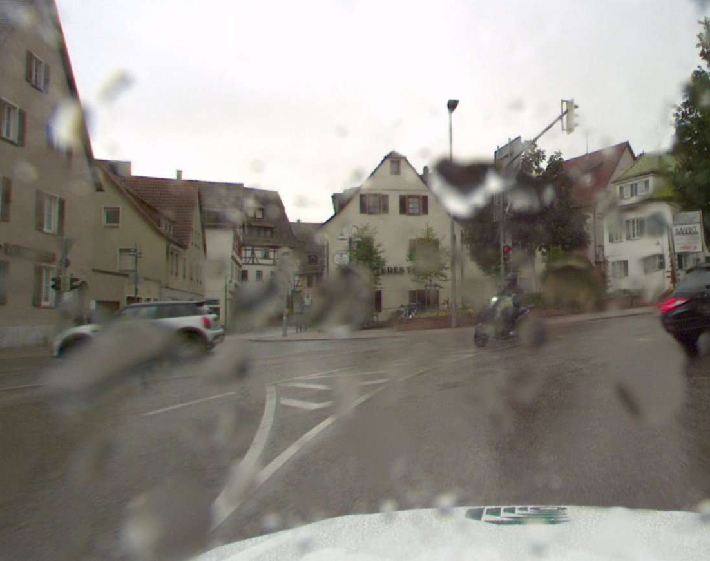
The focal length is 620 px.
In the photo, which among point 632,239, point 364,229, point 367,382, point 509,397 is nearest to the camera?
point 509,397

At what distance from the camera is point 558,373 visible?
8.55 metres

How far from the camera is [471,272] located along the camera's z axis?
40.4 meters

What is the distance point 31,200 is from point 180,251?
20.7 m

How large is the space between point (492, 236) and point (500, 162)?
587 centimetres

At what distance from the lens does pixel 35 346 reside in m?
29.1

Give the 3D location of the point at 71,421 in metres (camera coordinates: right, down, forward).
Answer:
(-3.06, 1.58, 8.22)

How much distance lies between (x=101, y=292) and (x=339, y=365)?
27.9 metres

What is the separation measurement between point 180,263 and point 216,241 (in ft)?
36.5

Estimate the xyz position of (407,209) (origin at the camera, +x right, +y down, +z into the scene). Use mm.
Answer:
(3780, -4546, 40696)

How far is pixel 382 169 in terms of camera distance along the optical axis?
40.9 metres

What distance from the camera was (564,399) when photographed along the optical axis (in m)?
6.84

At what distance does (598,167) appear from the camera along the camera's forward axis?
6057cm

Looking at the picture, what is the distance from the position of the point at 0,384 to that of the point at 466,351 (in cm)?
836

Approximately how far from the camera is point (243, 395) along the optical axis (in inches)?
363

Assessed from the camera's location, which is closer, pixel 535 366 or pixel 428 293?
pixel 535 366

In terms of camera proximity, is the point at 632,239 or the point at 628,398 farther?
the point at 632,239

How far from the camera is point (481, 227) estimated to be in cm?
2582

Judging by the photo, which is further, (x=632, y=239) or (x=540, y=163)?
(x=632, y=239)

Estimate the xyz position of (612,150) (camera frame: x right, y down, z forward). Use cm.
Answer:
(2696, -1342, 6048)

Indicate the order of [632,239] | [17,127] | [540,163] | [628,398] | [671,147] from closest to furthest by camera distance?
[628,398] < [540,163] < [17,127] < [671,147] < [632,239]

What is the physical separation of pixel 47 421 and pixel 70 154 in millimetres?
27991

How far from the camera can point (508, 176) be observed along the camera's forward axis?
2089cm
